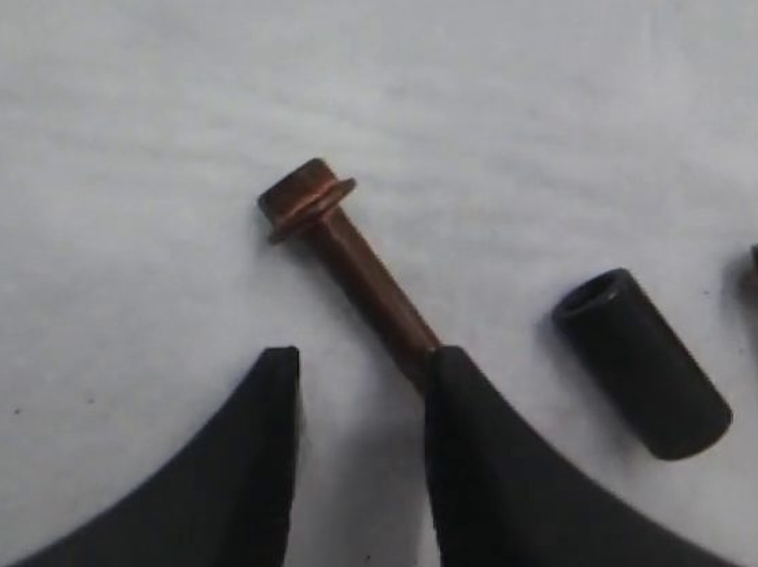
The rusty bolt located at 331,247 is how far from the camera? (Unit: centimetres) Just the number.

12.2

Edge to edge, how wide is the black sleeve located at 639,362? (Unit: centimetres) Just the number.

1.8

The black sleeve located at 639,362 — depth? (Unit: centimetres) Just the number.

12.4

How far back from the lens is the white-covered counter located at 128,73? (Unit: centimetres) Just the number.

13.0

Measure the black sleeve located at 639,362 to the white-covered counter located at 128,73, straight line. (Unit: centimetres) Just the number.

11.0

